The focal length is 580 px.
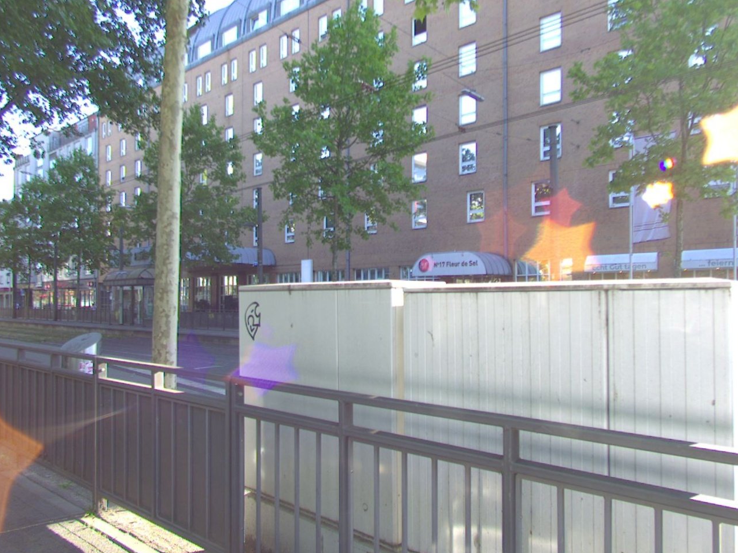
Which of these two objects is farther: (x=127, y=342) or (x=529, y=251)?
(x=529, y=251)

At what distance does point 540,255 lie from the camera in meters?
30.1

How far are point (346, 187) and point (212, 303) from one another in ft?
106

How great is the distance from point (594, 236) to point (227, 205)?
19.1 meters

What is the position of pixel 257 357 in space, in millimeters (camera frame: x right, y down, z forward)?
(-3343, 2352, 17024)

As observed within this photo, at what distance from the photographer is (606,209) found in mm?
28052

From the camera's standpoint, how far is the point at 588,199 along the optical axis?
28623 millimetres

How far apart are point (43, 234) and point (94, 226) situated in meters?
3.27

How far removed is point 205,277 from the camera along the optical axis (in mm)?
49953

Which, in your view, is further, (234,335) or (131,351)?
(131,351)

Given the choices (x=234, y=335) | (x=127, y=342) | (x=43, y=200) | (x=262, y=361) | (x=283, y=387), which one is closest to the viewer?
(x=234, y=335)

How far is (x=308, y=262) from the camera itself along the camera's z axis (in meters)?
41.1

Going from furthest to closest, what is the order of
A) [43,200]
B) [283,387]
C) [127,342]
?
1. [43,200]
2. [127,342]
3. [283,387]

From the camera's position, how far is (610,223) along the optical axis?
27.9 m

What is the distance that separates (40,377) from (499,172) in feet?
86.6

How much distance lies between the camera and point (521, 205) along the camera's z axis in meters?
30.9

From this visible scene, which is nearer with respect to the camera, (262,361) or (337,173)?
(262,361)

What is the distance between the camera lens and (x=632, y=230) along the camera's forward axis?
2731 centimetres

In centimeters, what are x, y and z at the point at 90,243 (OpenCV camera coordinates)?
(-1789, -205, 3625)

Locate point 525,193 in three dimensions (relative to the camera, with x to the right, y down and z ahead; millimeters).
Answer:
(8161, -4212, 30731)

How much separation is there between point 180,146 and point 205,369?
1013 cm

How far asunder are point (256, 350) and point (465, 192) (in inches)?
694

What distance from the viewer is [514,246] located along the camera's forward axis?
3107 cm
